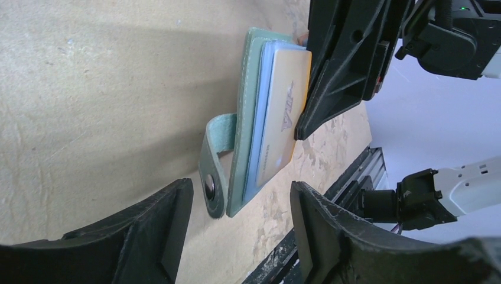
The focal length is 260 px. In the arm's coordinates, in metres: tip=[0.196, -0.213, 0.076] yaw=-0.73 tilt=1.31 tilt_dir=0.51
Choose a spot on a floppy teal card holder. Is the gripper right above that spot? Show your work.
Floppy teal card holder: at (238, 174)
Going straight down, the gripper lands at: (241, 185)
Gap right in the picture ~ -0.008 m
Gap up in the picture ~ 0.005 m
Picture right, in the arm's axes = (cos(yaw), sin(yaw)) = (cos(-0.73), sin(-0.73)) = (0.745, -0.667)
Picture up, in the arm's axes = (-sin(yaw), cos(yaw)) = (0.667, 0.745)
Move = gap right * picture right + gap up * picture up = -0.008 * (0.745, -0.667) + 0.005 * (0.667, 0.745) = (-0.003, 0.009) m
Target = tip + move = (0.196, -0.213) + (-0.003, 0.009) = (0.193, -0.204) m
Distance to move = sqrt((-0.003)**2 + 0.009**2) = 0.009 m
Lined up (within 0.02 m)? 0.009 < 0.02, so yes
